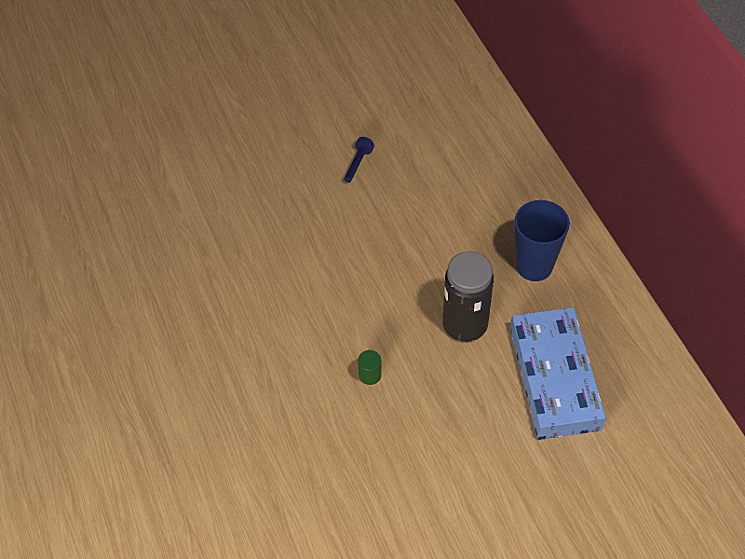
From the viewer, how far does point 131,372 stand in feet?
5.254

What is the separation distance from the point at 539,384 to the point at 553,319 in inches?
4.14

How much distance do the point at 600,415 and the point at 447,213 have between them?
40.6 cm

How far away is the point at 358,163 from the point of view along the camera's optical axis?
69.95 inches

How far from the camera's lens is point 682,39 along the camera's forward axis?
1.836 metres

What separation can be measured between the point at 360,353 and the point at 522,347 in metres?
0.220

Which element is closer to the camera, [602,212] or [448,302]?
[448,302]

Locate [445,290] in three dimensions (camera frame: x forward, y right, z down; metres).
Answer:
(1.546, 0.098, 0.014)

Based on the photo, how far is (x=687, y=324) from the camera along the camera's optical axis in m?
2.164

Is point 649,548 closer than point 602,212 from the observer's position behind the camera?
Yes

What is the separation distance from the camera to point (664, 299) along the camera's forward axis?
87.45 inches

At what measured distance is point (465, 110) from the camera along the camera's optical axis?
6.086ft

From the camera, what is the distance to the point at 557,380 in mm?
1538

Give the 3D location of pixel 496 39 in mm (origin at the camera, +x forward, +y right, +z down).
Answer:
(2572, 277, -535)

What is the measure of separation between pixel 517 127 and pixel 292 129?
14.07 inches

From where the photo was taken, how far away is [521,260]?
1640mm

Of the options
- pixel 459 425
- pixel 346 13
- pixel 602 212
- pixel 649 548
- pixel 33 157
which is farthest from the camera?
pixel 602 212
